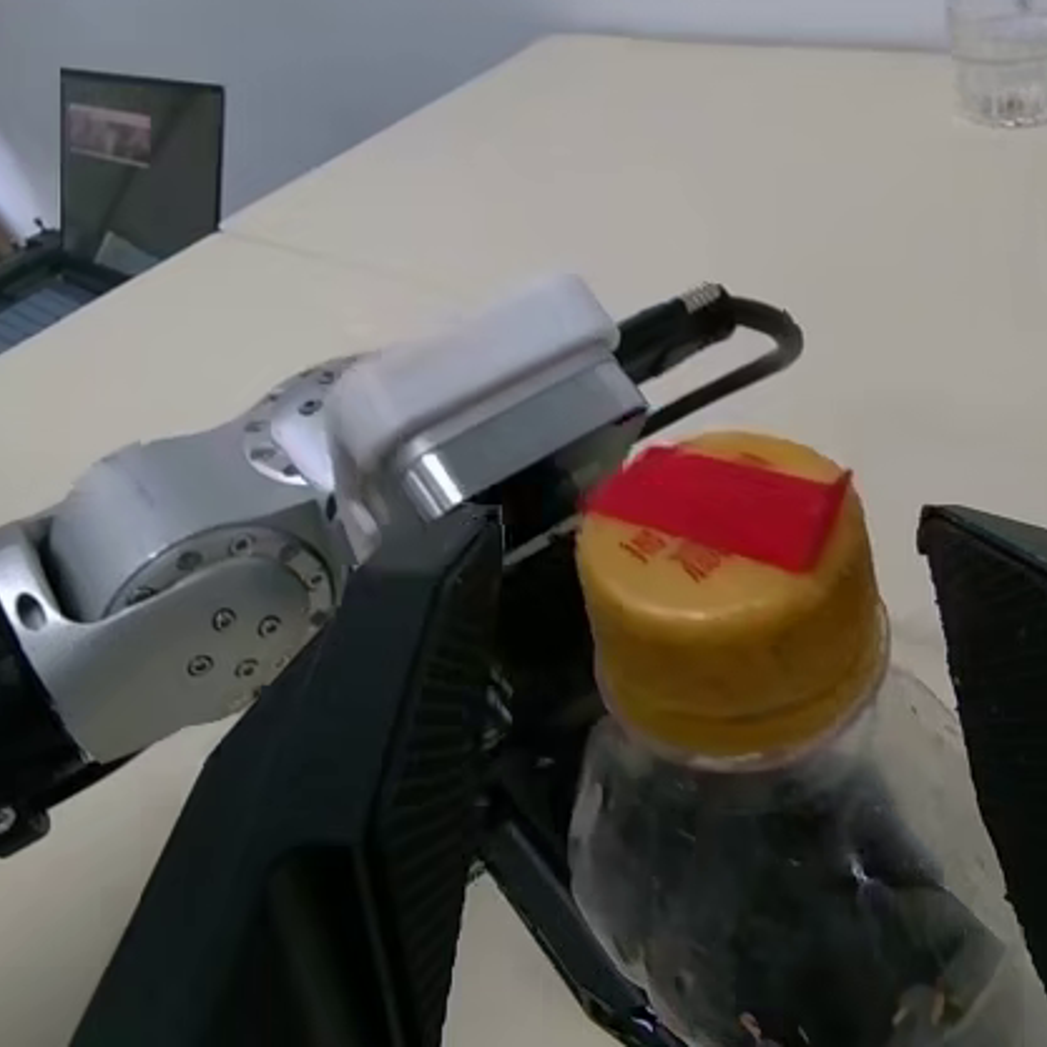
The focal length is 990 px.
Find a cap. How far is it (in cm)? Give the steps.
Position in the image: (731, 656)
Endpoints: (590, 621), (872, 569)
Size in the image = sqrt((872 - 590)^2 + (621 - 569)^2) = 287 px
Actual size ≈ 2.6 cm
Depth = focal length * actual size / size in the image = 990 * 2.6 / 287 = 9.0 cm
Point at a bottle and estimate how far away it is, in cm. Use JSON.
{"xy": [759, 882], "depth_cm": 9.8}
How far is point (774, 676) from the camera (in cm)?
8.6
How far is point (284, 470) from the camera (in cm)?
21.6
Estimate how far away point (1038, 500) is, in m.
0.36
